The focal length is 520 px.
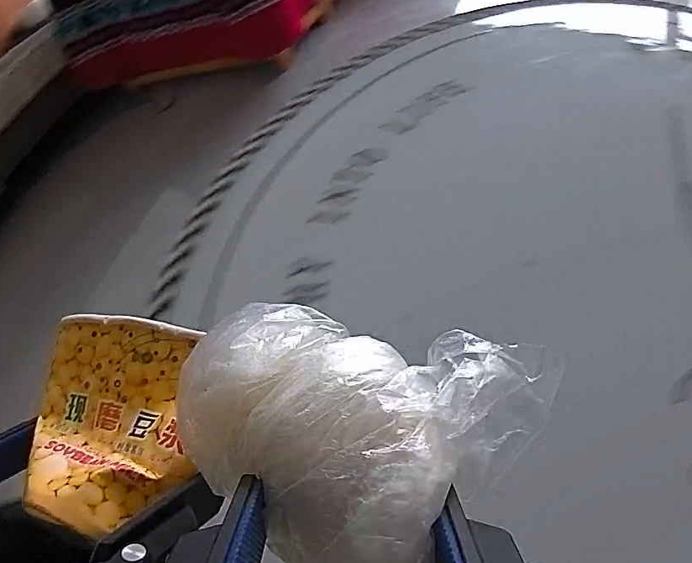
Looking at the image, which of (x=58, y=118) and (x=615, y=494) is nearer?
(x=615, y=494)

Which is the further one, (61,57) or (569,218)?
(61,57)

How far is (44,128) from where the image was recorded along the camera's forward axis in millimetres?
1505

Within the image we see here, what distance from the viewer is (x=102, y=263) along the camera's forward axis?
112.5 centimetres

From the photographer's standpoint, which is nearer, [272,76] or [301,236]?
[301,236]

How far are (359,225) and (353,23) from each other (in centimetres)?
139.2

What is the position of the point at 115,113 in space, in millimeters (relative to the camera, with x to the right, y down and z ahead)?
(-806, -620, 1637)

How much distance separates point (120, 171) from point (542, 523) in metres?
1.44

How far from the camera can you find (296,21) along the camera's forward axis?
1289 mm

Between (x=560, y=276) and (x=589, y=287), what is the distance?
18 millimetres

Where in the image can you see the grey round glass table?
(639, 214)

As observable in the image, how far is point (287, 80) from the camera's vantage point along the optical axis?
4.468 ft

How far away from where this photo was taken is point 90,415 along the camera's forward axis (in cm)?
17.2

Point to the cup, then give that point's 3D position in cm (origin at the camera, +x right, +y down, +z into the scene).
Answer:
(110, 424), at (-8.6, 5.0, 16.9)

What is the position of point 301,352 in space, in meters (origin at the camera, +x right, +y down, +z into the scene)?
(-0.010, 0.017, 0.121)

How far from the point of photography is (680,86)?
346 millimetres

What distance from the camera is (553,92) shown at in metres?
0.38

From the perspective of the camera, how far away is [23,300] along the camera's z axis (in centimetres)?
116.5

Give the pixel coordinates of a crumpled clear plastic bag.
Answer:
[345, 441]

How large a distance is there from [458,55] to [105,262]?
37.94 inches
